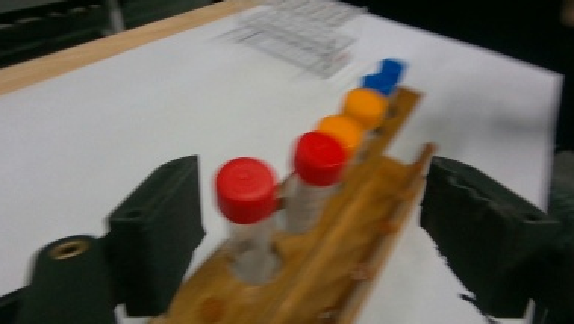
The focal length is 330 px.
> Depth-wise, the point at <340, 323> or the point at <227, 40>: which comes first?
the point at <340, 323>
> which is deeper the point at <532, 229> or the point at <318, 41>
the point at <318, 41>
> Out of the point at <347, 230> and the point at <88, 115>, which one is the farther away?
the point at <88, 115>
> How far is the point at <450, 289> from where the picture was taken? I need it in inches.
about 9.1 in
